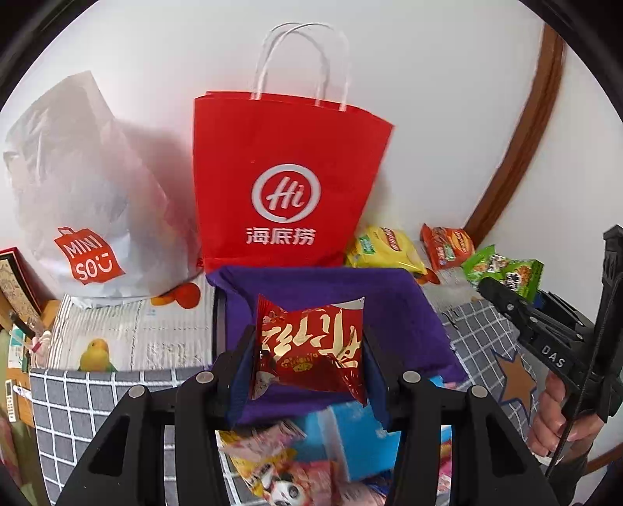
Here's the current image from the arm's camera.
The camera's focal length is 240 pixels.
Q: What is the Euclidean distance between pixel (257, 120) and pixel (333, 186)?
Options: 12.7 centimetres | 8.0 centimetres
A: 12.7 centimetres
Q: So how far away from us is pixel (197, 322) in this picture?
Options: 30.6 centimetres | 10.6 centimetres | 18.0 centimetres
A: 30.6 centimetres
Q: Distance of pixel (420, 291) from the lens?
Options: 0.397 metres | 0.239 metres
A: 0.397 metres
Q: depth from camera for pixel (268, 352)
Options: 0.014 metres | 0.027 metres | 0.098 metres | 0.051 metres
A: 0.098 metres
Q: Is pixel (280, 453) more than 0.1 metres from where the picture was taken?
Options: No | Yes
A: Yes
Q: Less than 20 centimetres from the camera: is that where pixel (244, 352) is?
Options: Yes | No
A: Yes
